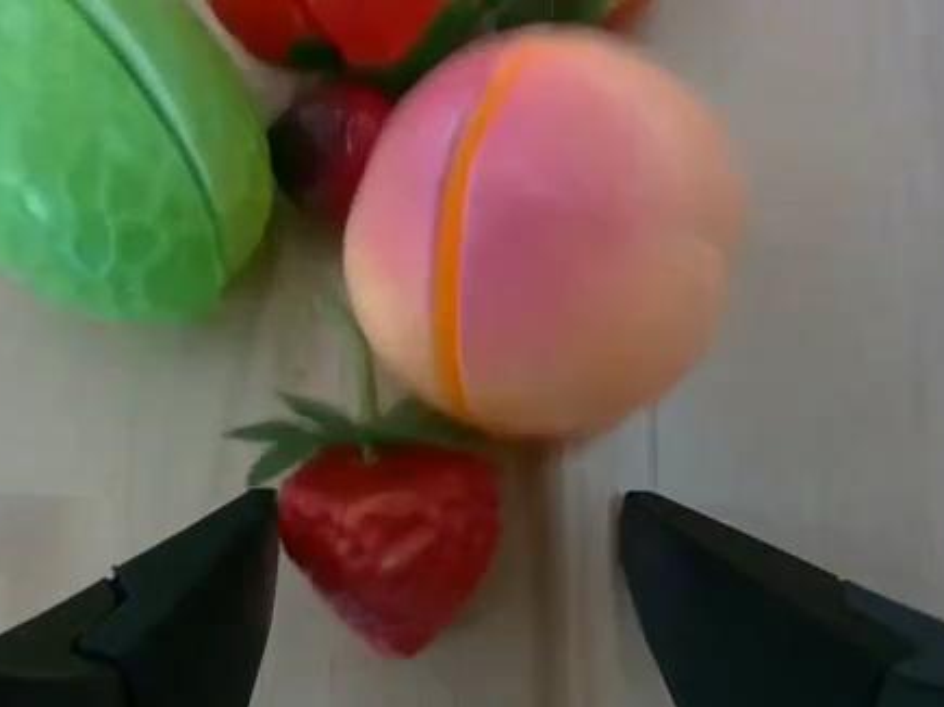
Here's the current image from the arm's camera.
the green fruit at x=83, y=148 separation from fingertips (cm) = 7.4
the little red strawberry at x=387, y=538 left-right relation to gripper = left
